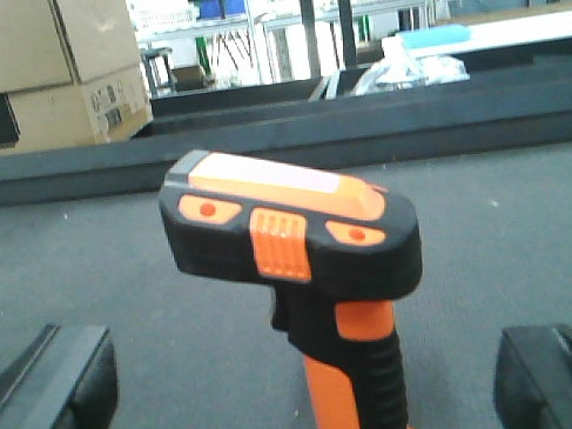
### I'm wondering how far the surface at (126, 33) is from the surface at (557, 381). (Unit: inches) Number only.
41.2

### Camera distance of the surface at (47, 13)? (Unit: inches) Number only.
31.9

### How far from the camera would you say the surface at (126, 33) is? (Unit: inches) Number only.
40.6

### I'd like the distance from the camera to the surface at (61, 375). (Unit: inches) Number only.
3.8

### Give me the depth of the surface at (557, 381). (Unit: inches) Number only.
3.9

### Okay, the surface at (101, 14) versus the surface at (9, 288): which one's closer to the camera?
surface at (9, 288)

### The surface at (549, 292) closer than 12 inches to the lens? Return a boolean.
False

